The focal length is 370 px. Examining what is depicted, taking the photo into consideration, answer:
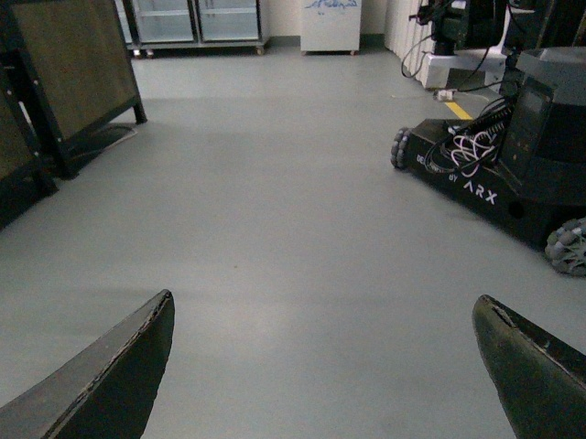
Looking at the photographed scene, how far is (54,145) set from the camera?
1.350 metres

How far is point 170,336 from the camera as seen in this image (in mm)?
98

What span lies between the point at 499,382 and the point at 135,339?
8.6 centimetres

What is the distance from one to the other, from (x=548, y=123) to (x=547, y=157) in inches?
2.77

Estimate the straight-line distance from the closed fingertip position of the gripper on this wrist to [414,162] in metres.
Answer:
1.246

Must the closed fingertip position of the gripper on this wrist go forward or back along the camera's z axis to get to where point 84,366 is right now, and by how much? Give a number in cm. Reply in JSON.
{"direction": "back", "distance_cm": 3.1}

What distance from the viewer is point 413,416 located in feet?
1.966

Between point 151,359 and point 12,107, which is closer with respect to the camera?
point 151,359

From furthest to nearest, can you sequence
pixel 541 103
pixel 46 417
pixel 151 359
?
1. pixel 541 103
2. pixel 151 359
3. pixel 46 417

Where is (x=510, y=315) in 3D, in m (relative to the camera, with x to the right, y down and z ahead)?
(0.052, 0.022, 0.087)

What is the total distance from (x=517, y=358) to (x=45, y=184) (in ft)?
5.083

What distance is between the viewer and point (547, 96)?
740mm

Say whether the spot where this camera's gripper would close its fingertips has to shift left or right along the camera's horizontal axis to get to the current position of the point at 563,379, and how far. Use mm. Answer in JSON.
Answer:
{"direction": "right", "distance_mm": 45}

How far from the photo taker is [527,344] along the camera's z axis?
7.9 centimetres

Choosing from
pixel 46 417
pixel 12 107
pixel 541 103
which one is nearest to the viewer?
pixel 46 417

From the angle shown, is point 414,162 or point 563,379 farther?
point 414,162

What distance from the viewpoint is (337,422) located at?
1.986 feet

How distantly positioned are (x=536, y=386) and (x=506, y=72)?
1205 millimetres

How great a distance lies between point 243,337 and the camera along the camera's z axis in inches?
29.49

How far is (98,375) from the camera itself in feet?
0.222

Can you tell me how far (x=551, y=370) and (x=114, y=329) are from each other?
92mm

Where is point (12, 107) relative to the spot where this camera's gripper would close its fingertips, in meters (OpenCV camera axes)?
(-0.920, -0.402, 1.072)

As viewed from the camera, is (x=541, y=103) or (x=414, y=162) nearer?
(x=541, y=103)

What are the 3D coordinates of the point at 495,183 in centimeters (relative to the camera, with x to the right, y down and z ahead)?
(53.5, -10.8, 95.6)

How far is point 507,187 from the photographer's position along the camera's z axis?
0.925 m

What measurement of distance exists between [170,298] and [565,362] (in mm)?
90

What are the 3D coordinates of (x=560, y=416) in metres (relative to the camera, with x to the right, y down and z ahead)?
(0.053, 0.038, 0.072)
